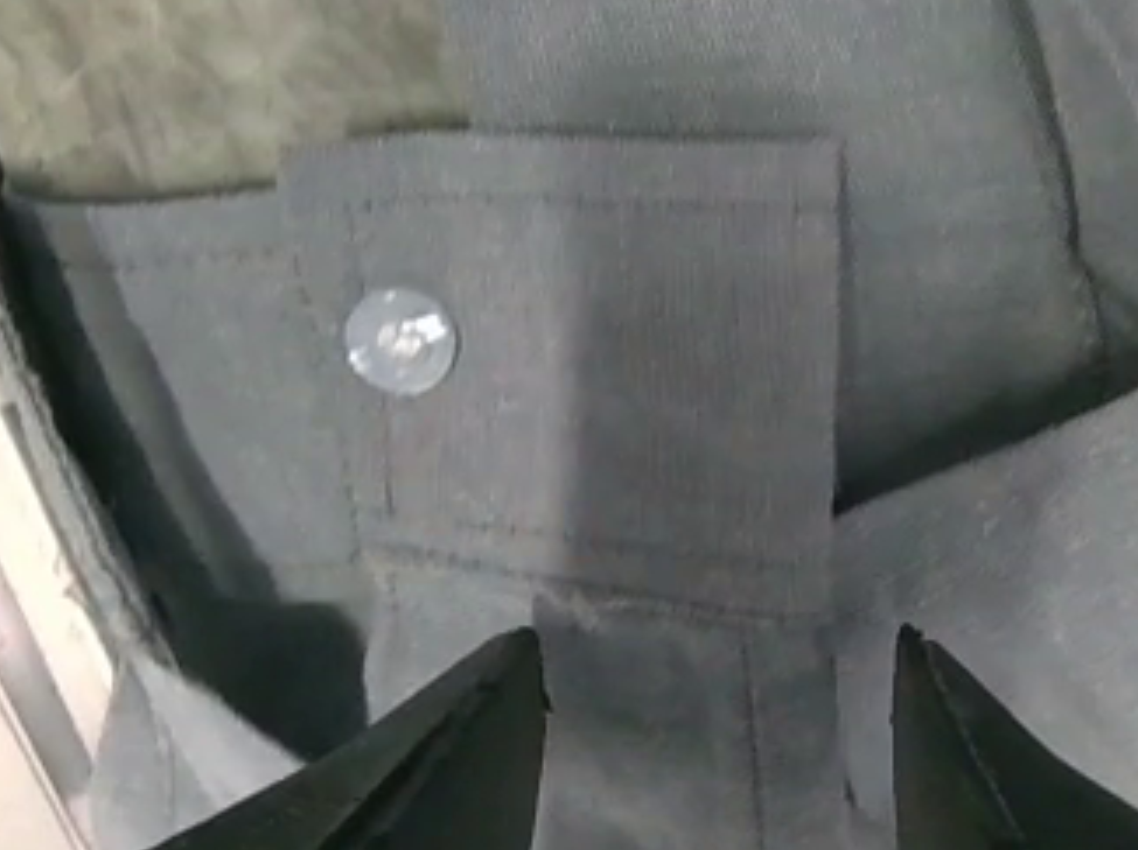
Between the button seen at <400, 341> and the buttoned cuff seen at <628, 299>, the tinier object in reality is the button.
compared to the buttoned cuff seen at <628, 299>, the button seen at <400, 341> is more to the left in this shot.
